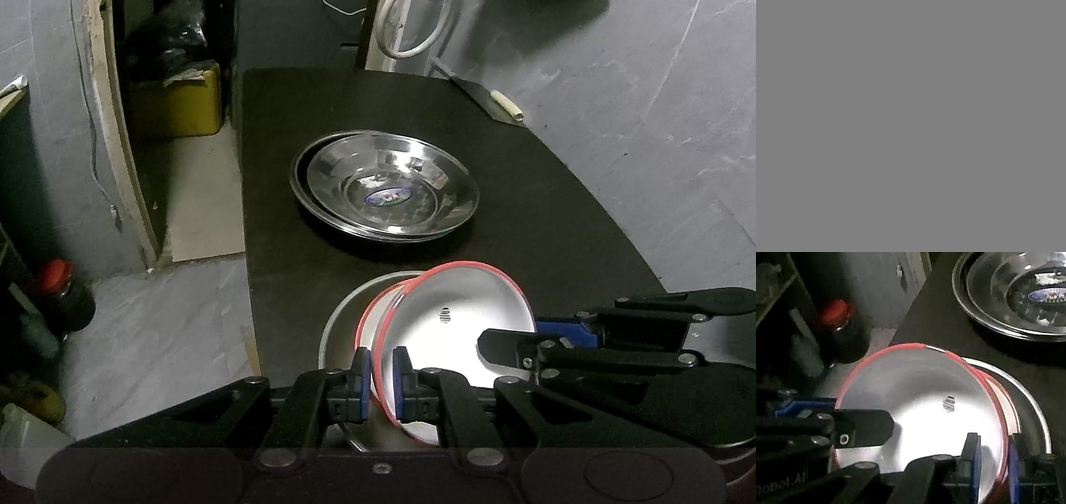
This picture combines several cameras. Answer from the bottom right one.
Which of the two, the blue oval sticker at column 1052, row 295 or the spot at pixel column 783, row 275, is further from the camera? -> spot at pixel column 783, row 275
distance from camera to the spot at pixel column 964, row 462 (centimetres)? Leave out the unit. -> 10.8
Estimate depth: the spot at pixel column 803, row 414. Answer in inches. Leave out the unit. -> 6.1
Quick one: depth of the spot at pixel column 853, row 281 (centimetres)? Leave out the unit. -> 129.1
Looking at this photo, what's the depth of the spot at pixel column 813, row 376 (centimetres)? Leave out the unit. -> 134.1
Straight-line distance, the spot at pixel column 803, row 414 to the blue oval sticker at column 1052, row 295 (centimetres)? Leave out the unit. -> 23.9
